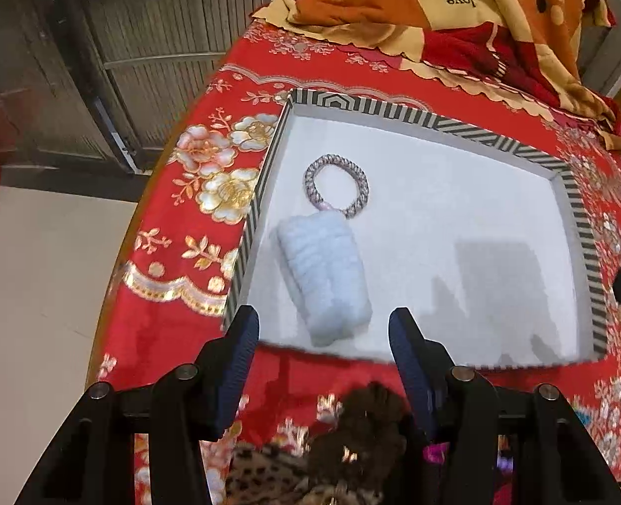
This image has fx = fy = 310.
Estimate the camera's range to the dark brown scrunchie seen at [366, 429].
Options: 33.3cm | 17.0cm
17.0cm
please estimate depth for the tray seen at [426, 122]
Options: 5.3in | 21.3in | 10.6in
10.6in
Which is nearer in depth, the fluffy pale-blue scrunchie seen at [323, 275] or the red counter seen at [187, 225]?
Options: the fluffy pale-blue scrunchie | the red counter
the fluffy pale-blue scrunchie
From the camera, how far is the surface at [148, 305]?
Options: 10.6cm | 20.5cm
20.5cm
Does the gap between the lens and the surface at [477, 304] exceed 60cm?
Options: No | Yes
No
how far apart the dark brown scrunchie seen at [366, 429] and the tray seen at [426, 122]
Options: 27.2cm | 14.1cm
27.2cm
